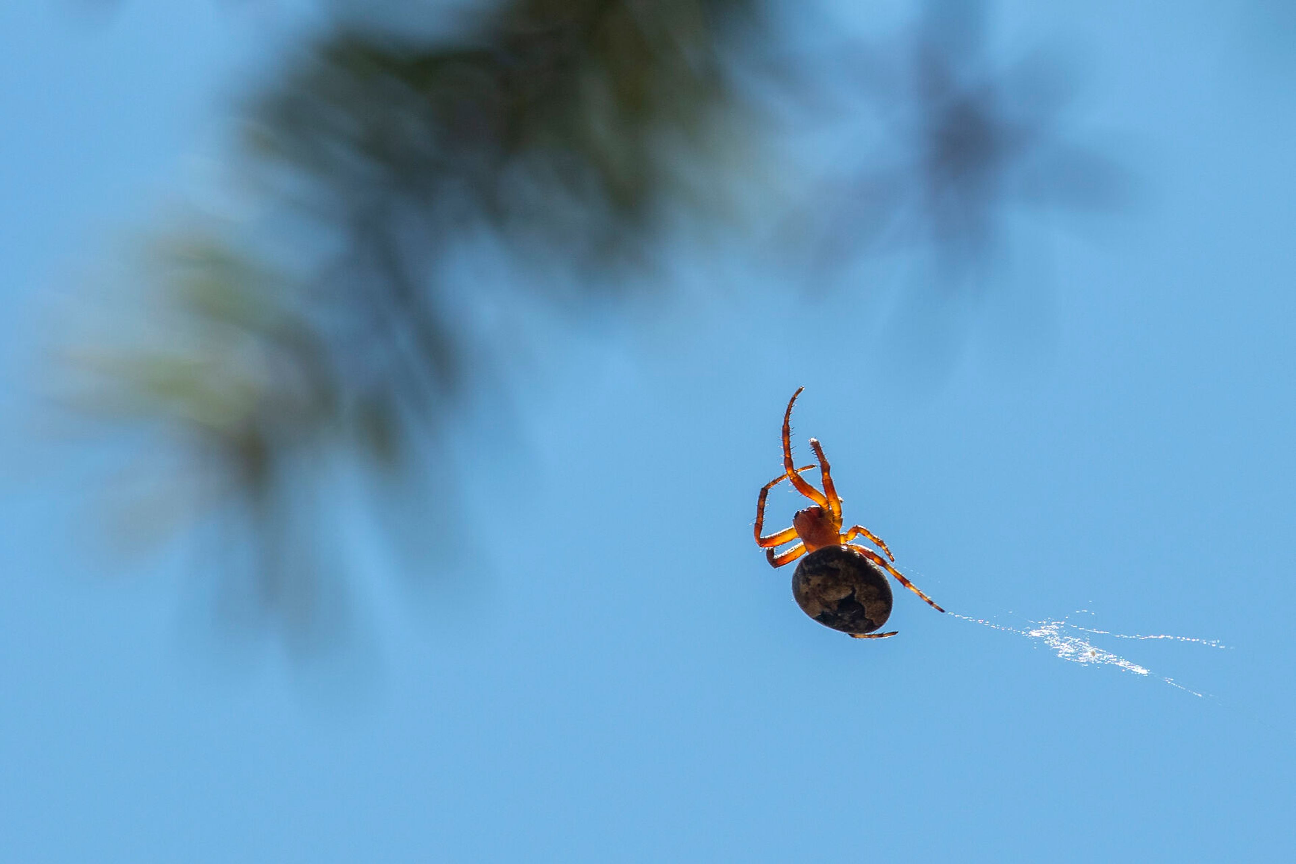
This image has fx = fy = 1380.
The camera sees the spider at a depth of 0.13 m.
